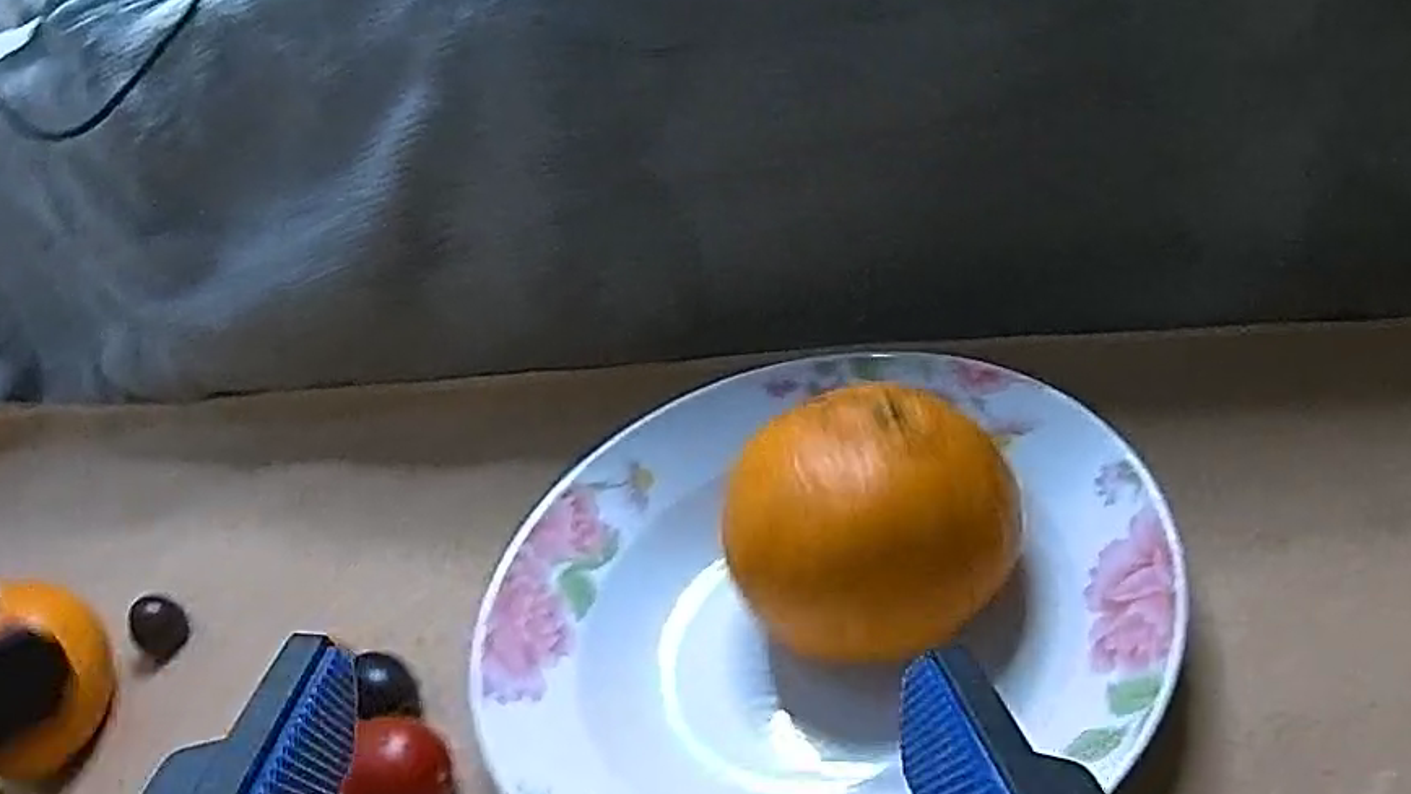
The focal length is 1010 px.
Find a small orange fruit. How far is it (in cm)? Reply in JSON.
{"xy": [870, 514], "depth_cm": 21.5}
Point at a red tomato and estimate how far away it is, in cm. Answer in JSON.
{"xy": [400, 765], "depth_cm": 24.5}
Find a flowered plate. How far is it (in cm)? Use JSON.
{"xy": [716, 780], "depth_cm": 23.1}
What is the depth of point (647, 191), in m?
0.298
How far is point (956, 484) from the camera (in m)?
0.219
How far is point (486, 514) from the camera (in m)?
0.342
